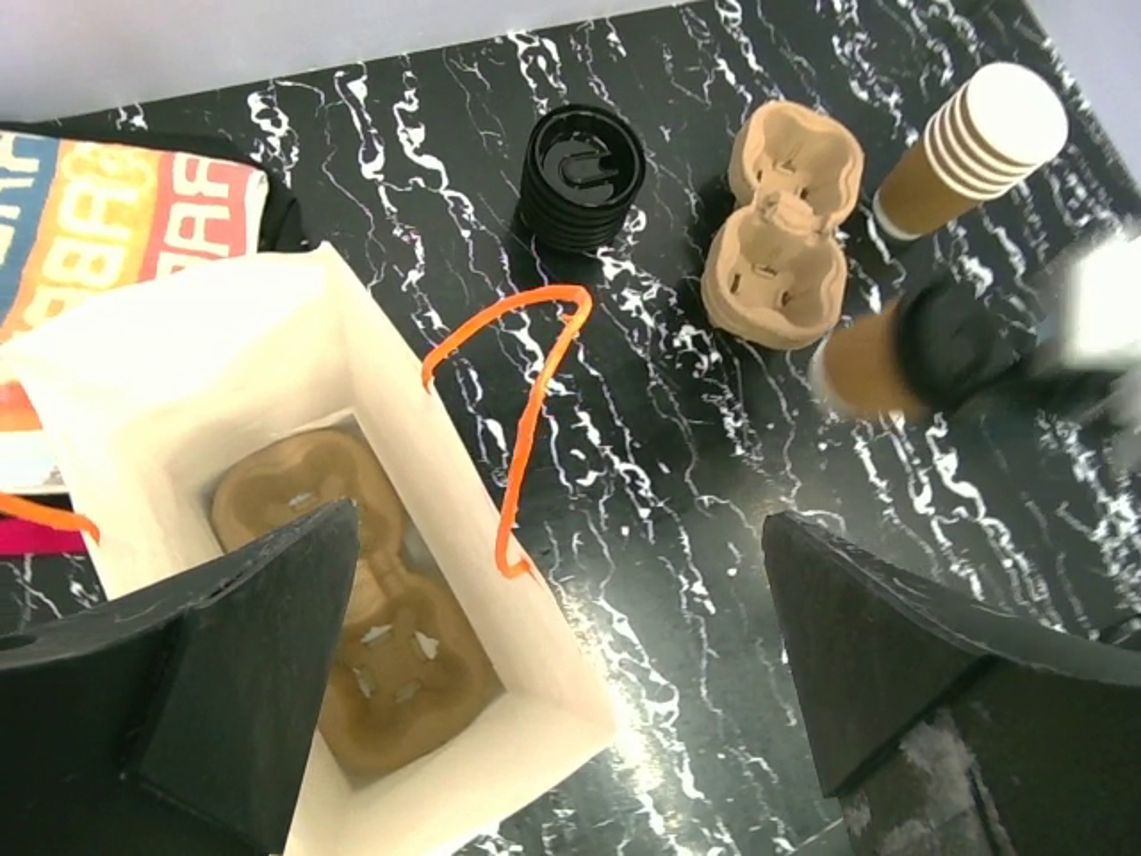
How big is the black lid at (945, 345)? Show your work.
True size ≈ 6.7 cm
Endpoints: (905, 295), (981, 390)
Apparent size = √((981 − 905)² + (390 − 295)²) = 122 px
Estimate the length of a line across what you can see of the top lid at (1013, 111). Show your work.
True size ≈ 8.6 cm
Endpoints: (976, 73), (1055, 153)
Apparent size = √((1055 − 976)² + (153 − 73)²) = 112 px
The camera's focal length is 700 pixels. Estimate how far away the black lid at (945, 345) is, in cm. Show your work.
Distance from the camera = focal length × true size ÷ apparent size = 700 × 6.7 ÷ 122 = 38.4 cm
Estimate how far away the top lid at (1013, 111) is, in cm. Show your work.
Distance from the camera = focal length × true size ÷ apparent size = 700 × 8.6 ÷ 112 = 53.8 cm
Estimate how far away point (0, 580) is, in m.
0.434
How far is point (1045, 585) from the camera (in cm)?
59.7
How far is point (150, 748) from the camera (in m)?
0.076
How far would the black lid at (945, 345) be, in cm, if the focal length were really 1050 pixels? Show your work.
Distance from the camera = focal length × true size ÷ apparent size = 1050 × 6.7 ÷ 122 = 57.7 cm
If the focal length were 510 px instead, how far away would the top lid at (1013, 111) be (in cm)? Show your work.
Distance from the camera = focal length × true size ÷ apparent size = 510 × 8.6 ÷ 112 = 39.2 cm
